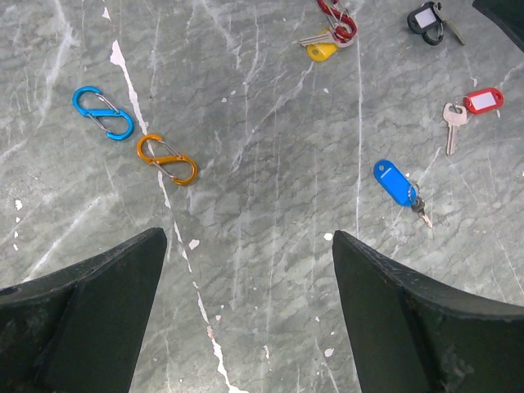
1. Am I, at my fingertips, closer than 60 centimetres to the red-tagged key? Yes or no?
yes
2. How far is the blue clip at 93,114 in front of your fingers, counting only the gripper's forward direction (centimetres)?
12.3 centimetres
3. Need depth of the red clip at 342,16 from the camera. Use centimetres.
29.4 centimetres
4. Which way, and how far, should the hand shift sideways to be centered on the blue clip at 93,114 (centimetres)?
left by 13.1 centimetres
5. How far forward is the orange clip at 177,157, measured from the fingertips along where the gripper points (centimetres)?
10.5 centimetres
